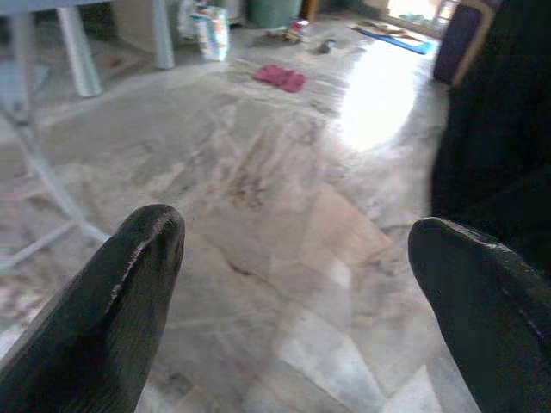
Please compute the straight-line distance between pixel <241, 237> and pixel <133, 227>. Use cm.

Approx. 97.6 cm

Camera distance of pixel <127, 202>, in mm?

Approx. 1070 mm

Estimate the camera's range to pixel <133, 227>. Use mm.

Approx. 79 mm

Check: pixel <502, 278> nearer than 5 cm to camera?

Nope

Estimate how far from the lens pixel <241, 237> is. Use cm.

Approx. 104.8 cm

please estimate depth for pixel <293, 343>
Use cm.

Approx. 86.3 cm

